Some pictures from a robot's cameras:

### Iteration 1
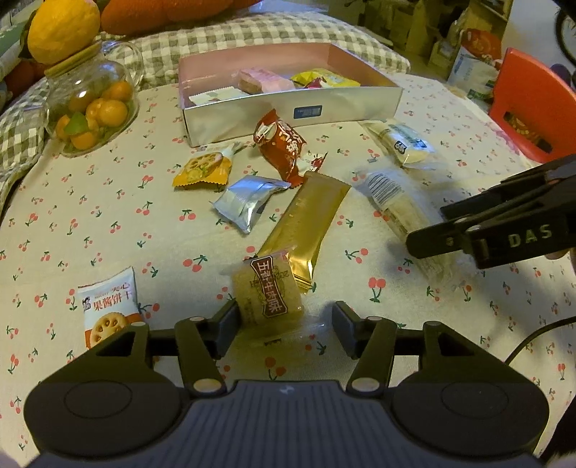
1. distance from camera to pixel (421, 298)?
0.171 meters
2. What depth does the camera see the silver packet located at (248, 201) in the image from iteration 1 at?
0.194 meters

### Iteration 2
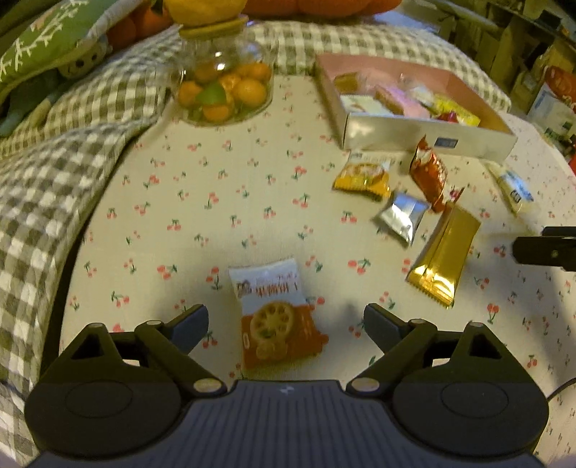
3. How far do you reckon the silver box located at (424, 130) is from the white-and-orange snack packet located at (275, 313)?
0.240 meters
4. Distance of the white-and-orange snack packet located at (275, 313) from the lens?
0.173 meters
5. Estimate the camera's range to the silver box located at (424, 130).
0.242 meters
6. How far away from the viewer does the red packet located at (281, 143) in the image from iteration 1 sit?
0.221 meters
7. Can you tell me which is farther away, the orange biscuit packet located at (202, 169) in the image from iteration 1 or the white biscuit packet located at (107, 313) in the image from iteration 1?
the orange biscuit packet

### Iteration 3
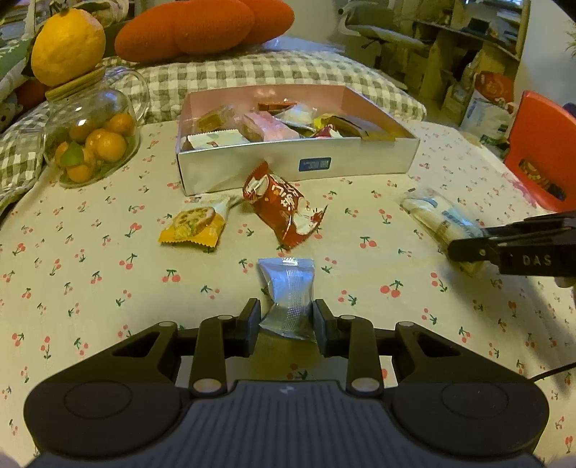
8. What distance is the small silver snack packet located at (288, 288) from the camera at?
0.158 meters
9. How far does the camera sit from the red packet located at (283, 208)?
0.203 meters

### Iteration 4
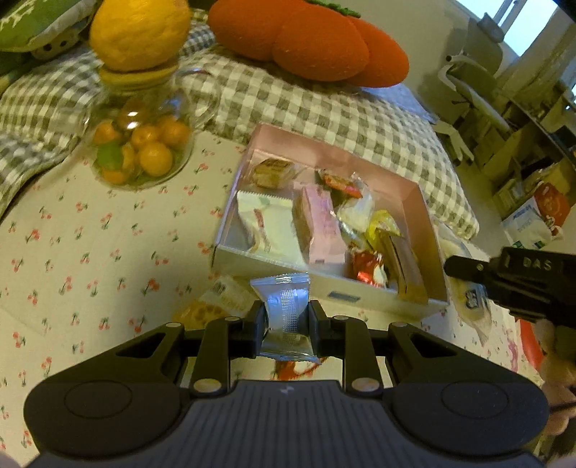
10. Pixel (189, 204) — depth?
0.276 meters
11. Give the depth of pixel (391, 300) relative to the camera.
0.249 meters
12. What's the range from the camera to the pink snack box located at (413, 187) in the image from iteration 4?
0.373 meters
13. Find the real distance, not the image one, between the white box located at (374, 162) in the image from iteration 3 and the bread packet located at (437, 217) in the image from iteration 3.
0.091 meters
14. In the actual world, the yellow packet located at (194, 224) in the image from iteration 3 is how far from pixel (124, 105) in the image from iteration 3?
0.233 meters
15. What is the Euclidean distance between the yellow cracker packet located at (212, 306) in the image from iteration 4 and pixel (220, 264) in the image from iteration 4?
0.037 meters
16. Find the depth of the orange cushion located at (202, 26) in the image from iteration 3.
0.299 meters
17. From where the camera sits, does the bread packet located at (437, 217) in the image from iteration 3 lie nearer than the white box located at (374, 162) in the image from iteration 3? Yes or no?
yes
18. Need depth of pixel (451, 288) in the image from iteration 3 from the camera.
0.183 meters
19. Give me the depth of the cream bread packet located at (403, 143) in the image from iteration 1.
0.231 meters
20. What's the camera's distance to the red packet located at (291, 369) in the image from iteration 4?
0.207 meters
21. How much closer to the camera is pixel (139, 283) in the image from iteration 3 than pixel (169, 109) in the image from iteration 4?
0.069 meters
